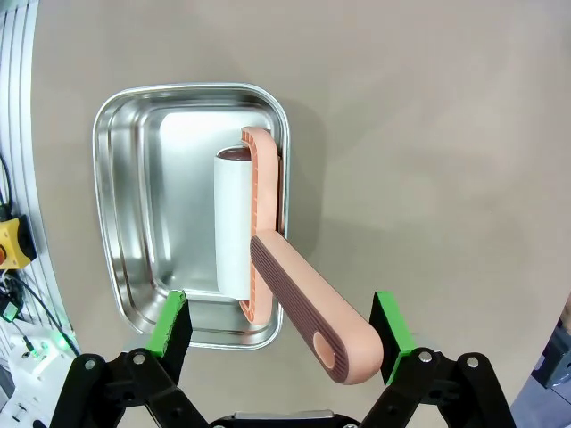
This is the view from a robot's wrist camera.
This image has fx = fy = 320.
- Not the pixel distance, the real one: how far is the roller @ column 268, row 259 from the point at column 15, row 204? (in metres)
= 0.512
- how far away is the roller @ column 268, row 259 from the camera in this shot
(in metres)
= 0.166
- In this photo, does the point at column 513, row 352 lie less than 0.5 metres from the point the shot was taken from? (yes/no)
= Yes.
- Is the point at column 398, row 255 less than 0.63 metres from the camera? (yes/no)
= Yes.
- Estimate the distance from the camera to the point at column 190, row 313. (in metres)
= 0.258
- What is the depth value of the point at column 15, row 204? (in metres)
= 0.407
